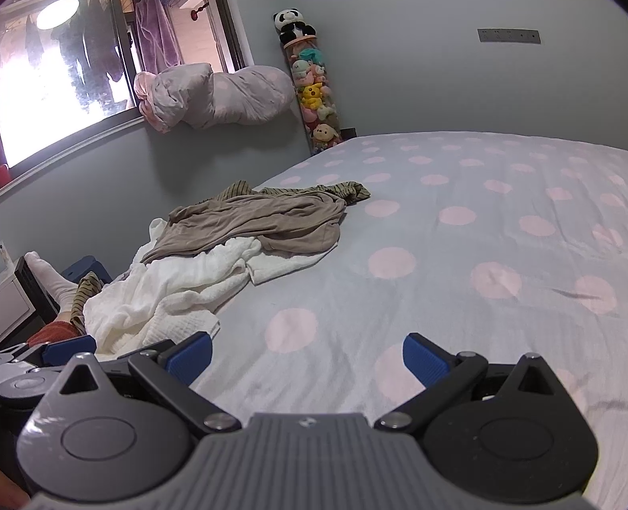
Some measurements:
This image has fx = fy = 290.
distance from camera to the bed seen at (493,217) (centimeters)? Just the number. 44.7
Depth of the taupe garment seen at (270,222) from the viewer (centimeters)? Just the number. 49.7
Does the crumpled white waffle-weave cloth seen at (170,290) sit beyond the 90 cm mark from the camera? No
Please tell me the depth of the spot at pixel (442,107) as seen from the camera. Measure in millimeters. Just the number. 1686
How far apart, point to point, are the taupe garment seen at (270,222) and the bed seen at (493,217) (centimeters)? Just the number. 38.5
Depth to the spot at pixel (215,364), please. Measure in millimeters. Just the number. 313
